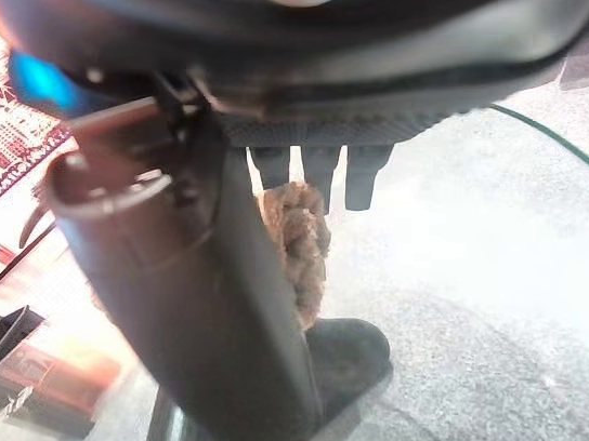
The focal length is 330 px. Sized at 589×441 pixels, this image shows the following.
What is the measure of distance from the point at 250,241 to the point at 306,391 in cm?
5.0

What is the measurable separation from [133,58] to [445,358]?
0.492 meters

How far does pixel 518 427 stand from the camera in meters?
0.345

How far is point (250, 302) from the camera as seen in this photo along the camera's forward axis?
0.069 m

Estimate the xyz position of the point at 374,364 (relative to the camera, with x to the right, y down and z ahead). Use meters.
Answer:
(0.114, 0.207, 0.460)

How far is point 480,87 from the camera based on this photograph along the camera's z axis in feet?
0.204

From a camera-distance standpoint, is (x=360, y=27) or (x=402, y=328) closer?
(x=360, y=27)

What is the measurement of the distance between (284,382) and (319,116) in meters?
0.064

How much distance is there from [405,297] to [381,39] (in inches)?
20.93

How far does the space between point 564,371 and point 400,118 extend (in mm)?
446

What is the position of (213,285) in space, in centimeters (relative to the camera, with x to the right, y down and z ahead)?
(-1.5, 1.2, 6.0)

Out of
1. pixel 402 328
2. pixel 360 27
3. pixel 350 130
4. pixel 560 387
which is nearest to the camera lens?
pixel 360 27

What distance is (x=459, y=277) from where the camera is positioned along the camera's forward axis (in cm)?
50.8

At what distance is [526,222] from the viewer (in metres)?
0.522

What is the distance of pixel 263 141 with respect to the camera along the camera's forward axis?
7.7cm

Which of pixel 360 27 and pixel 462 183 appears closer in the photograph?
pixel 360 27

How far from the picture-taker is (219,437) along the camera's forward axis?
0.082 m

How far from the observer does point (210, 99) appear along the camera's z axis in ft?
0.188

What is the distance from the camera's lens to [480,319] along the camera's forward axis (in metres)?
0.446

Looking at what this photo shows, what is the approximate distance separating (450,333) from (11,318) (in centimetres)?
104.6

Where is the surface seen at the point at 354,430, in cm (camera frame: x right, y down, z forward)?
(8.1, 28.3, 42.8)

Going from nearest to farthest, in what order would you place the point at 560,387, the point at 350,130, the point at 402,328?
the point at 350,130, the point at 560,387, the point at 402,328
